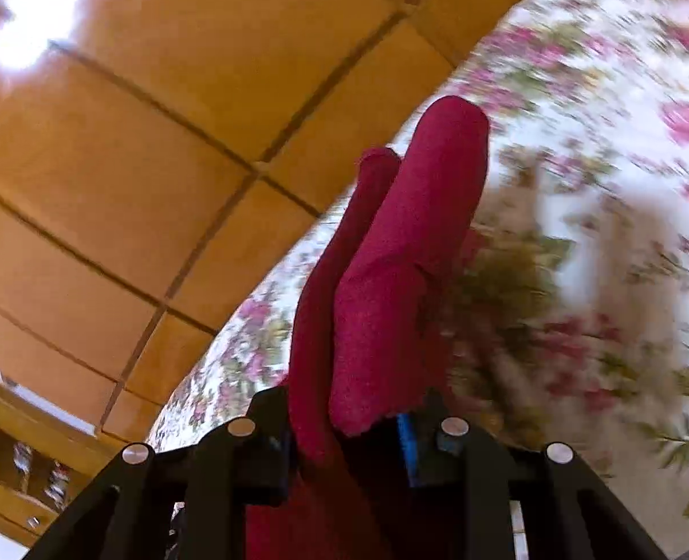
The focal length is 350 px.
[request] How far off is point (572, 87) from whoever took this picture in inches? Roughly is fine. Number only.
[reply] 11
[request] I'd like to know which is nearer the camera: point (102, 148) or the bedspread at (630, 189).
[reply] bedspread at (630, 189)
[request] Estimate the real-world distance between point (87, 157) and the bedspread at (630, 189). I need it in inches. Roughly is fine. Number only.
[reply] 29
[request] Calculate the distance from point (572, 87) to point (59, 224). I need it in inches. Roughly is fine. Number only.
[reply] 34
[request] Checking: how far is point (87, 157) from my camera right now in inches? Roughly is fine. Number only.
[reply] 19
[request] Depth reading at point (114, 159) in inches? Roughly is fine. Number only.
[reply] 20
[request] How far away does point (59, 224) sit from the point where this was shot in inches? Roughly is fine. Number only.
[reply] 21
[request] I'm wondering how far point (532, 334) is from point (114, 159). I need it in inches. Roughly is fine. Number only.
[reply] 26
